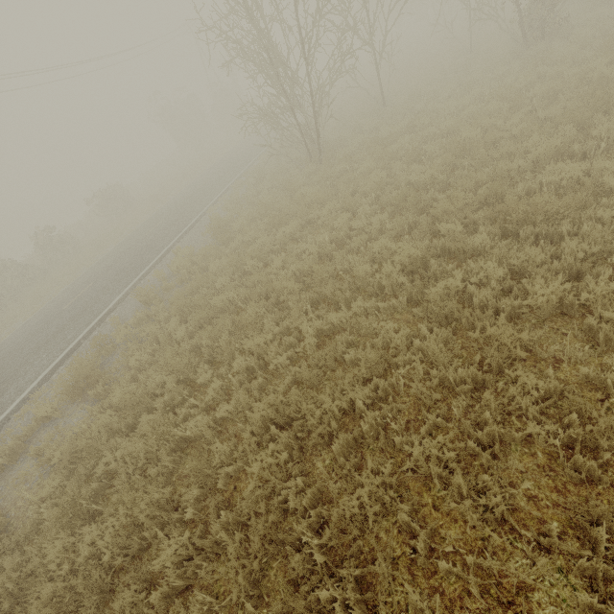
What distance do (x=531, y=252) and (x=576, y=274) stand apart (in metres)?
0.68

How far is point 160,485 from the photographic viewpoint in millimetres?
4680

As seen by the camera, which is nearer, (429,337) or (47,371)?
(429,337)

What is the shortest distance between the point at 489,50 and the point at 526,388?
64.1 feet

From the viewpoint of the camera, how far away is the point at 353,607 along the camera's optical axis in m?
2.75

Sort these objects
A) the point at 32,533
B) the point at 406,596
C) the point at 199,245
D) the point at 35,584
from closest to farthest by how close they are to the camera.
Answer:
the point at 406,596 → the point at 35,584 → the point at 32,533 → the point at 199,245

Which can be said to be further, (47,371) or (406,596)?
(47,371)

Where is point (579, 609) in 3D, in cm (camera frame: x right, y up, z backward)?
(212, -236, -239)

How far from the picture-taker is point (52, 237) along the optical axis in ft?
72.7

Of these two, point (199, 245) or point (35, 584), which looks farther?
point (199, 245)

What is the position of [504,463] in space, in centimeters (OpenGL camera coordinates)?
(215, -171, -334)

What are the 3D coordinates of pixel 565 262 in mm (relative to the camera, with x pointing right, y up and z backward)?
(3757, 648, -4461)

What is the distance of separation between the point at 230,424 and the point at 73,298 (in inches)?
496

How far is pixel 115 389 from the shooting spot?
6.82 m

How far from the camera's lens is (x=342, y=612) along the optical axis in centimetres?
284

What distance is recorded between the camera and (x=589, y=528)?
105 inches

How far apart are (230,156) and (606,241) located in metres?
26.3

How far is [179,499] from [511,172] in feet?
28.4

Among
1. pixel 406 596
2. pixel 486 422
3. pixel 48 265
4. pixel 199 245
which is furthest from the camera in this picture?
pixel 48 265

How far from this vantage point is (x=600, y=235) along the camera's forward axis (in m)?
4.42

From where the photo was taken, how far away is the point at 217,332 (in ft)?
22.2

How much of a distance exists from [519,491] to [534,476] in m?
0.23
